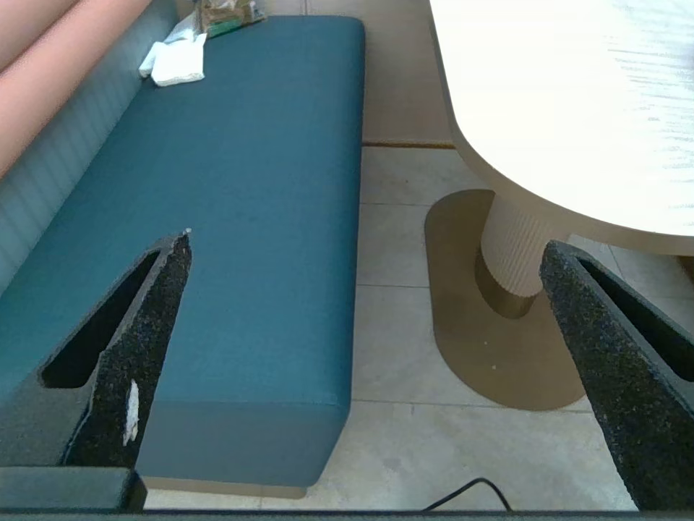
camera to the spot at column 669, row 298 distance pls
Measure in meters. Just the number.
1.265
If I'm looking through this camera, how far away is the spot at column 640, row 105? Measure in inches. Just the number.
18.4
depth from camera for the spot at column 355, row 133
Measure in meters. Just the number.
0.937
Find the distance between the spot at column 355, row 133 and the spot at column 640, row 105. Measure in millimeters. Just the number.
551
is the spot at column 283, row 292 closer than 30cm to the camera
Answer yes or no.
no
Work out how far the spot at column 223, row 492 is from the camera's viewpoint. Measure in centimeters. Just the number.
85.6
